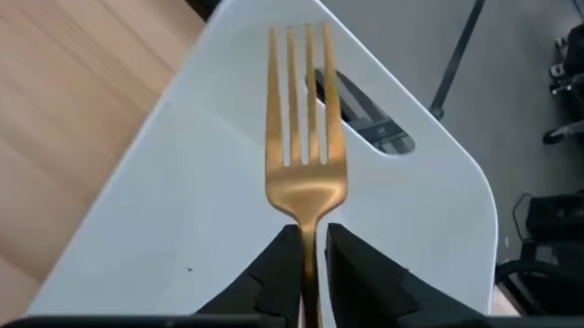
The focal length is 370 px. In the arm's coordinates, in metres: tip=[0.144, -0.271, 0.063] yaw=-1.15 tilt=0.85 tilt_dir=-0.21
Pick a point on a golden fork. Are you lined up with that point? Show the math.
Golden fork: at (305, 185)
Going straight down, the gripper lands at: (215, 253)
Gap right in the picture ≈ -0.006 m (as if seen from straight overhead; perspective puts the point's pixel right of the landing spot)
Gap up in the picture ≈ 0.015 m
Picture right, in the arm's axes = (cos(yaw), sin(yaw)) = (cos(-1.15), sin(-1.15)) = (0.408, -0.913)
Picture up, in the arm's axes = (-sin(yaw), cos(yaw)) = (0.913, 0.408)
Move = gap right × picture right + gap up × picture up = -0.006 × (0.408, -0.913) + 0.015 × (0.913, 0.408) = (0.011, 0.012) m
Goal = tip + move = (0.144, -0.271) + (0.011, 0.012) = (0.155, -0.259) m
Distance to move = √(0.011² + 0.012²) = 0.016 m
Lined up (within 0.02 m)? 0.016 < 0.02, so yes
